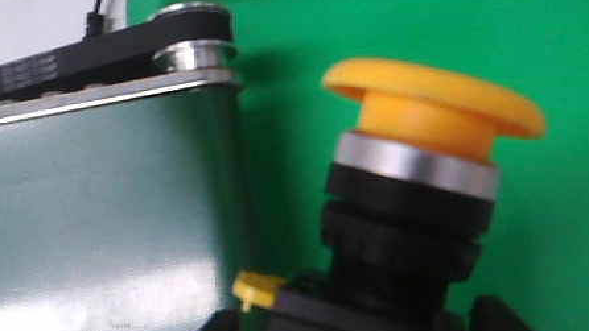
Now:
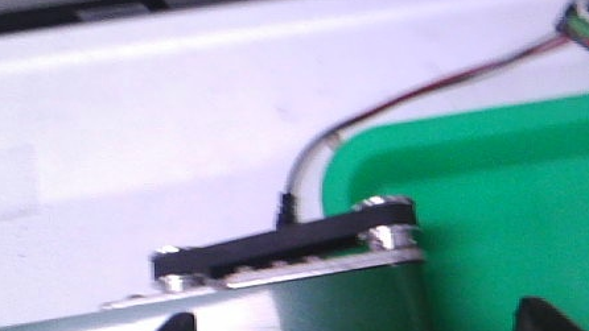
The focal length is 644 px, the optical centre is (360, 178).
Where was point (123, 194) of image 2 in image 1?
out of view
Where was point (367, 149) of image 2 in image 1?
out of view
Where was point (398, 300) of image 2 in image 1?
[195, 133]
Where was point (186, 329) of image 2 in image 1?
on the gripper
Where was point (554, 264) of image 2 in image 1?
hidden
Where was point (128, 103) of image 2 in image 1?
out of view
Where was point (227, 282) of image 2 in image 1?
out of view
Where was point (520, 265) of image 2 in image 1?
hidden
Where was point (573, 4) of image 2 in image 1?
out of view
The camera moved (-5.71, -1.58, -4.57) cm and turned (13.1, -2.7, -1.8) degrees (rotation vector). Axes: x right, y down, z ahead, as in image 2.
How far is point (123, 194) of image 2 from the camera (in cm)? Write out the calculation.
Match in image 1: out of view, so can't triangulate
Depth ≈ 32.9 cm
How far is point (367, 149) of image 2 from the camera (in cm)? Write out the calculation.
Match in image 1: out of view, so can't triangulate
Depth ≈ 31.0 cm
